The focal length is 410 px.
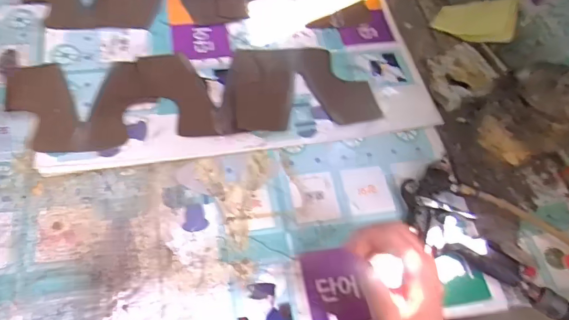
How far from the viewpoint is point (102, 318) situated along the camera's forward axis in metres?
0.416

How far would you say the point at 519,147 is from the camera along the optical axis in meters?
0.499

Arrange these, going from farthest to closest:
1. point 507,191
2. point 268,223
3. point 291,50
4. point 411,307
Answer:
point 291,50
point 507,191
point 268,223
point 411,307

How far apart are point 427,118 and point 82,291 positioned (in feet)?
1.574

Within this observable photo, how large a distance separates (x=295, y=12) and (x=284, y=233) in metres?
0.361

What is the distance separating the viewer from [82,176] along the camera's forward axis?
490 mm

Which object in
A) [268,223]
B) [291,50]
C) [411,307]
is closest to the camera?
[411,307]

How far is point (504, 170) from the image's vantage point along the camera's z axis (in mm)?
543

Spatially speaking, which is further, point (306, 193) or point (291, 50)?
point (291, 50)

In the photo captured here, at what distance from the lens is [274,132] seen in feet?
1.800

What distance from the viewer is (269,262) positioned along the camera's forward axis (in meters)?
0.469

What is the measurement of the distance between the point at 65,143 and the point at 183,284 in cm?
22.8

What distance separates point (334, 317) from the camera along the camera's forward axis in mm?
448

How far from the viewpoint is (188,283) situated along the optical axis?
0.448 meters

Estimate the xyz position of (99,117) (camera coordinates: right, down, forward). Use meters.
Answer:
(-0.240, -0.054, 0.521)

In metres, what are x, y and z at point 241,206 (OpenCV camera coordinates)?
(-0.052, 0.057, 0.497)

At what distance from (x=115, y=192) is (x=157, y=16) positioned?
29.0 cm

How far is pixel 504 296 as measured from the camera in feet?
1.562

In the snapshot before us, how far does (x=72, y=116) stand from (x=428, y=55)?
51.5cm

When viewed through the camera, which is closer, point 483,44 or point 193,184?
point 193,184

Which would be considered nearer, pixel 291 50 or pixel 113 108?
pixel 113 108

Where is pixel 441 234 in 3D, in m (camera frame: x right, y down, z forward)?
(0.182, 0.087, 0.494)

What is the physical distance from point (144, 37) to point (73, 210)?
0.897 feet
